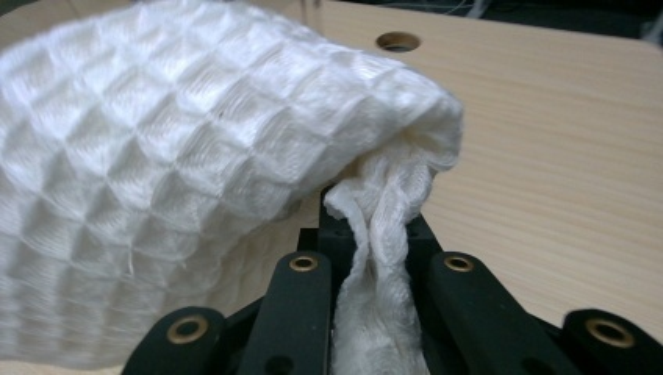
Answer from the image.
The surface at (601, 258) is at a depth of 20 centimeters.
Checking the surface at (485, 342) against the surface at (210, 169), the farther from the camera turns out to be the surface at (210, 169).
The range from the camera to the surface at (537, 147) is 26 centimeters.
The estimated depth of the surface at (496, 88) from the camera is 31 centimeters.
